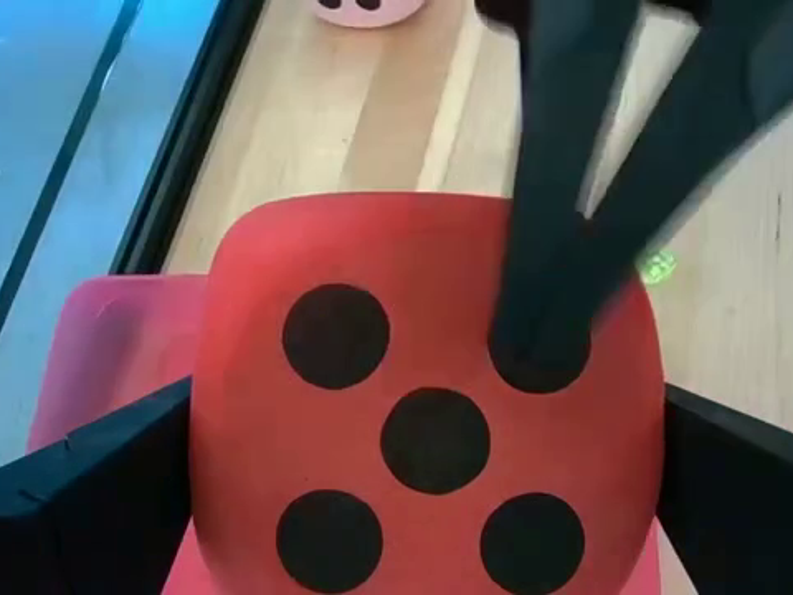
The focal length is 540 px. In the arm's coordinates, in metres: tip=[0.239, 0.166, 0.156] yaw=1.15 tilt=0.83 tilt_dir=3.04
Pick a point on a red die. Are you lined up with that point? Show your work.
Red die: at (430, 432)
Spot straight below the gripper: (409, 395)
Error right in the picture: about 0.008 m
Error up in the picture: about -0.012 m
Picture right, in the arm's axes = (cos(yaw), sin(yaw)) = (cos(1.15), sin(1.15)) = (0.408, 0.913)
Picture up, in the arm's axes = (-sin(yaw), cos(yaw)) = (-0.913, 0.408)
Move = error right * picture right + error up * picture up = 0.008 * (0.408, 0.913) + (-0.012) * (-0.913, 0.408) = (0.014, 0.002) m
Goal = tip + move = (0.239, 0.166) + (0.014, 0.002) = (0.253, 0.168) m
Length of the move = sqrt(0.014^2 + 0.002^2) = 0.014 m
Lined up (within 0.02 m)? 0.014 < 0.02, so yes
